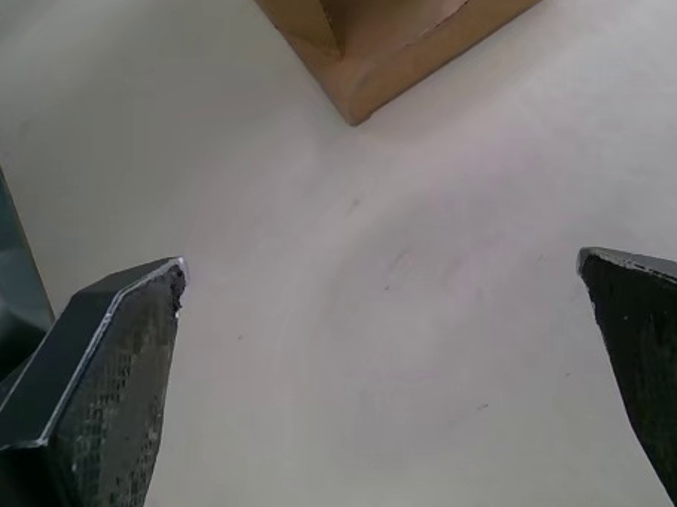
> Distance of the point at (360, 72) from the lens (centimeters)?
19.5 centimetres
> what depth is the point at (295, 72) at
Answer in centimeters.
21.2 centimetres
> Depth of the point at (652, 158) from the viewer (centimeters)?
15.3 centimetres
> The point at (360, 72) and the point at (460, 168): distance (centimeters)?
5.1 centimetres
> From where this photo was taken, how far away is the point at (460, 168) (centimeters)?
17.3 centimetres
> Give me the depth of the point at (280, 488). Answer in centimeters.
15.6 centimetres
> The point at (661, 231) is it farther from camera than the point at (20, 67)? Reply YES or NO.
NO
